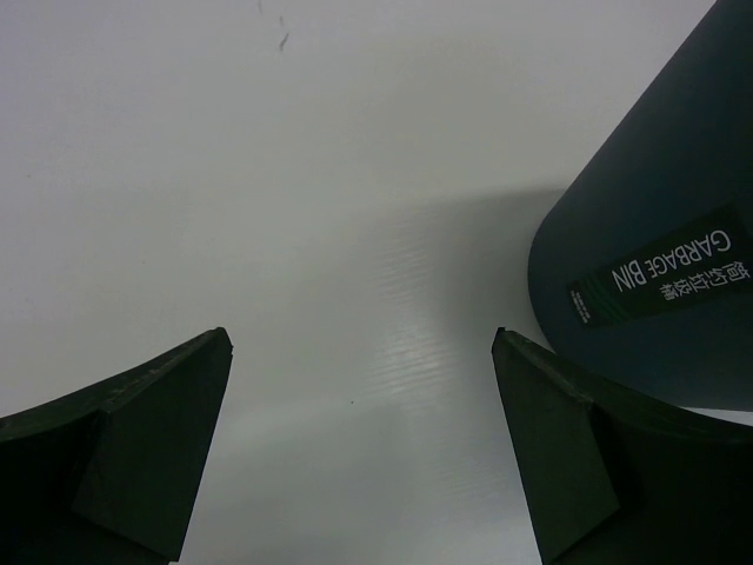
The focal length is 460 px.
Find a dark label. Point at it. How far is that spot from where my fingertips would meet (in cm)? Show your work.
Where the fingertips would meet: at (359, 340), depth ≈ 14.9 cm
Dark label: at (699, 264), depth ≈ 15.2 cm
Forward = object depth - fingertip depth = 15.2 - 14.9 = 0.3 cm
Right of the fingertips ≈ 11.3 cm
Down from the fingertips ≈ -2.5 cm
Straight-line distance = √(forward² + right² + down²) = √(0.3² + 11.3² + (-2.5)²) = 11.6 cm
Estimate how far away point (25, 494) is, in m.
0.065
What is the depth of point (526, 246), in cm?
31.8
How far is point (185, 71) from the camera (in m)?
0.345
